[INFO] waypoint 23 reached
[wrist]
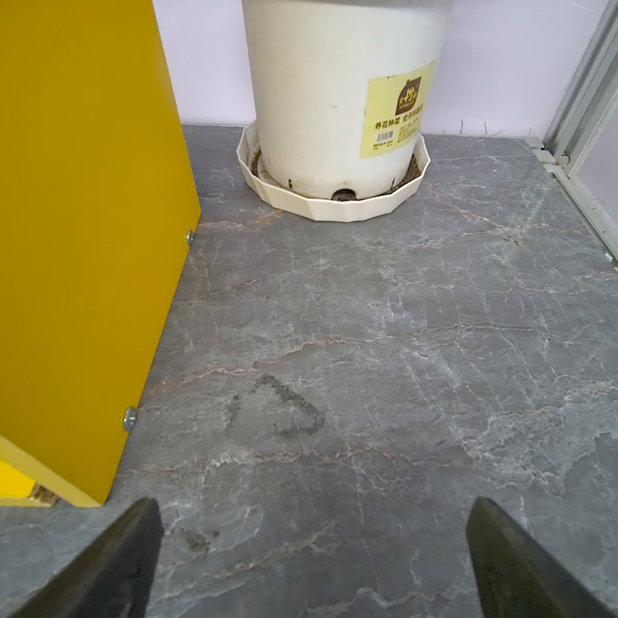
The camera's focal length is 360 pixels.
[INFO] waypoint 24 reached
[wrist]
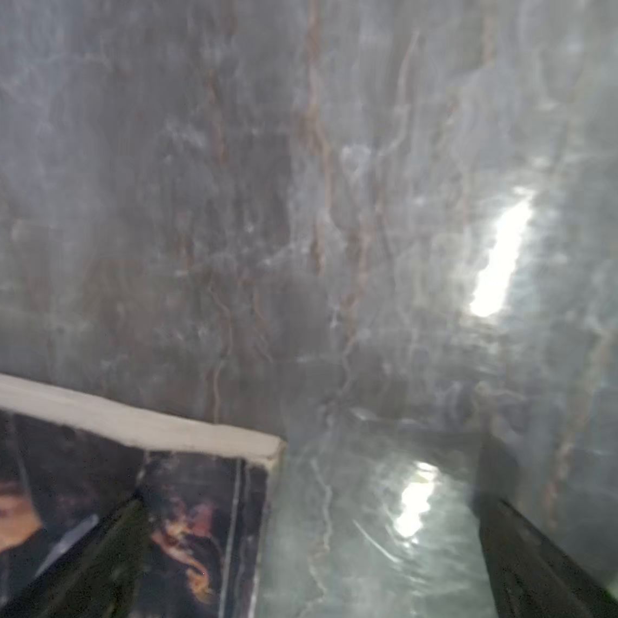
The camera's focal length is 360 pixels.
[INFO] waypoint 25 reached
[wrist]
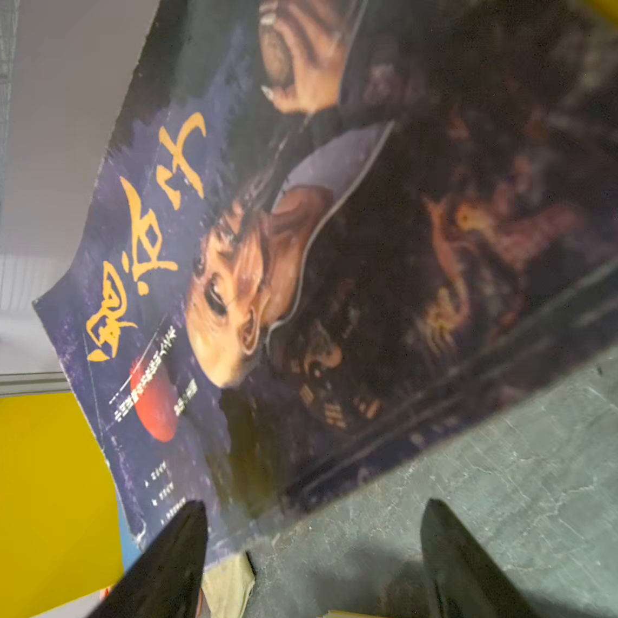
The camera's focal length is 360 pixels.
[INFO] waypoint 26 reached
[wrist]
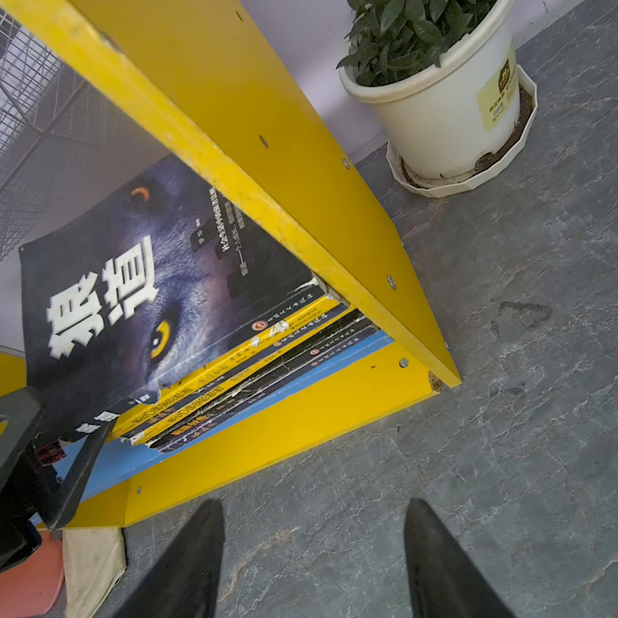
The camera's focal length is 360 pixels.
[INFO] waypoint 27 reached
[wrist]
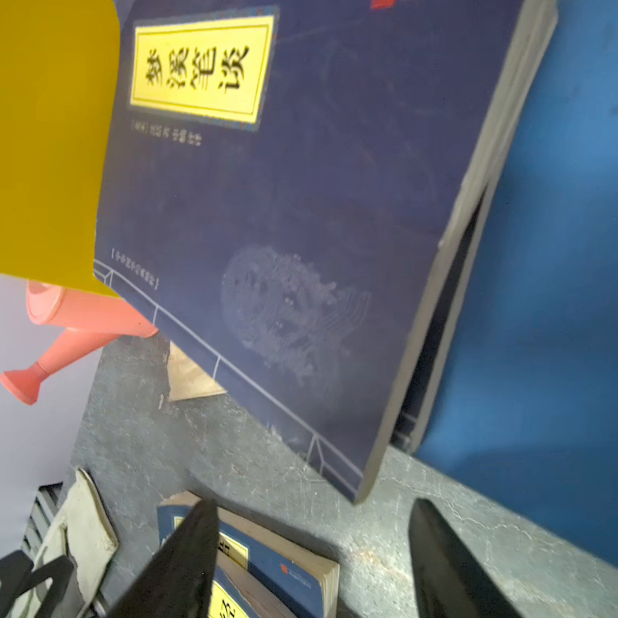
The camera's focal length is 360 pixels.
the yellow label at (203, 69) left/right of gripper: left
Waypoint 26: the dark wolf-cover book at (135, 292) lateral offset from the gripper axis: left: 4.5 inches
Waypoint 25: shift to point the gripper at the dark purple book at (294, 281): left: 0.1 inches and up: 2.2 inches
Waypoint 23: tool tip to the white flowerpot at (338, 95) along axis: 8.0 inches
